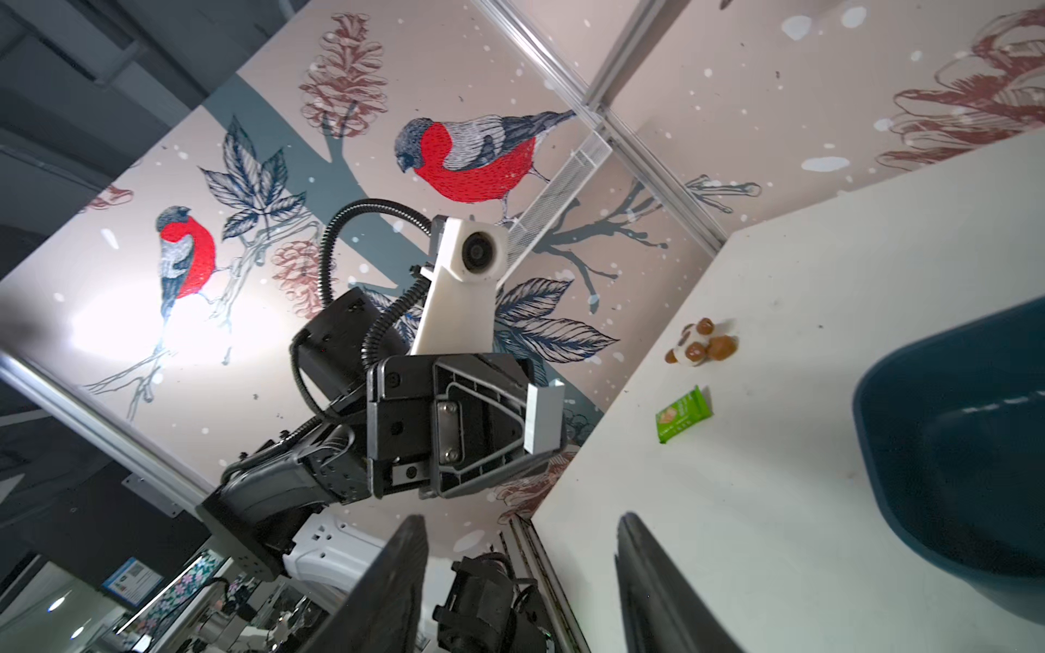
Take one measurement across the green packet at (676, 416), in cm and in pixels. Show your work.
Physical span ≈ 7.8 cm
Edges: (657, 428), (705, 400)
Span in the image = √((705 - 657)² + (428 - 400)²) = 56 px
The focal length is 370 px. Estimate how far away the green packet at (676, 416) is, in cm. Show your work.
Depth = focal length · physical span / span in the image = 370 · 7.8 / 56 = 51.5 cm
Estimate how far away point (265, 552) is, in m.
0.399
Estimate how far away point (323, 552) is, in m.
0.420
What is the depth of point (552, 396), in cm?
13.3
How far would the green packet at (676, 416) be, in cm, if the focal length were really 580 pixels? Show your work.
Depth = focal length · physical span / span in the image = 580 · 7.8 / 56 = 80.8 cm
